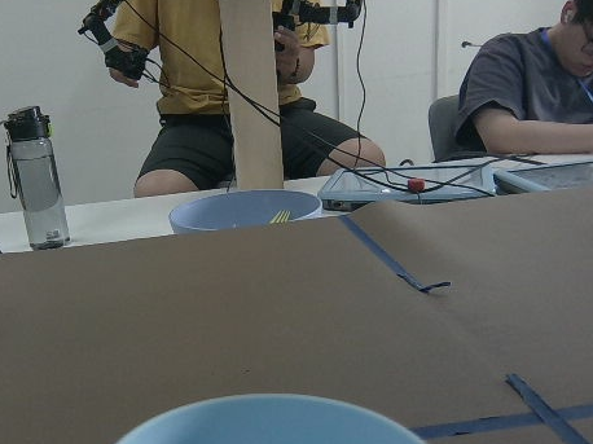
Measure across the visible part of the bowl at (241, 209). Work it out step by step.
True span ~ 19.5 cm
Edges: (170, 217), (318, 200)
Apparent span = sqrt((318 - 170)**2 + (217 - 200)**2) = 149 px
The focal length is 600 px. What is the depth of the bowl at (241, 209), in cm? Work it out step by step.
Depth = focal length * true span / apparent span = 600 * 19.5 / 149 = 78.5 cm
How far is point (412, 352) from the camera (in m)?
0.38
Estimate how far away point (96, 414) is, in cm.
34.5
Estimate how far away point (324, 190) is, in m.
1.09
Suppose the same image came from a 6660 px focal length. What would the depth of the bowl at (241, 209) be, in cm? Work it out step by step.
Depth = focal length * true span / apparent span = 6660 * 19.5 / 149 = 871.6 cm
